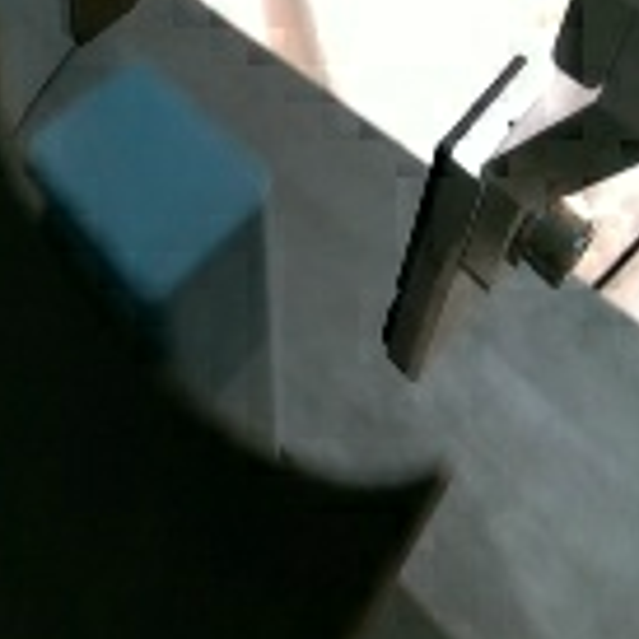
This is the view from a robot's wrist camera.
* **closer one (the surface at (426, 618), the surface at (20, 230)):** the surface at (20, 230)
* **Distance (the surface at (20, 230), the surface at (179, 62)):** 16.5in
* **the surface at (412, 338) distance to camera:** 5.5in
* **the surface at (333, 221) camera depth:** 17.6in
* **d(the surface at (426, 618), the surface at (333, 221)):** 10.7in
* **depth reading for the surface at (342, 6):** 25.8in
